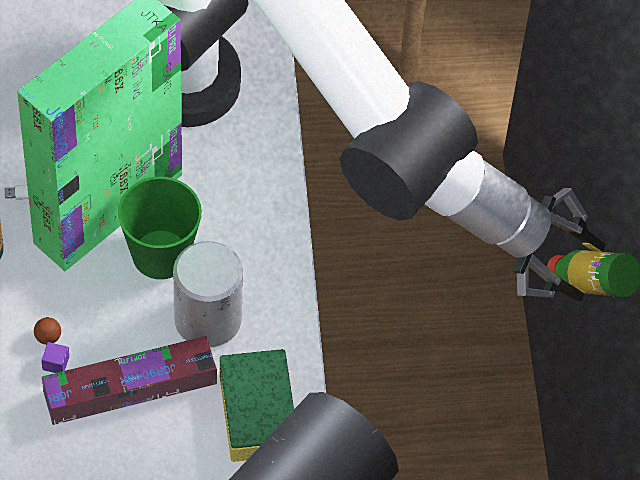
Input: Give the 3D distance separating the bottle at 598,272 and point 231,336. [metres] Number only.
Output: 0.42
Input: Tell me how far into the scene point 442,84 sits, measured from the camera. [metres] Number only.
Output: 3.92
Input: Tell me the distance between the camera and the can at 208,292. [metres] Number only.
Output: 2.75
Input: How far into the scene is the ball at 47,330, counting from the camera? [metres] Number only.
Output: 2.81
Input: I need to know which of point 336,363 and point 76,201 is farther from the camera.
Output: point 336,363
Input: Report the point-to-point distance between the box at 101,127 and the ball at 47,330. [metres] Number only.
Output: 0.24
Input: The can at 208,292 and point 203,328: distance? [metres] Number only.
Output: 0.06
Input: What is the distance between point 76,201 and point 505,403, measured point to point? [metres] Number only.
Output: 1.04
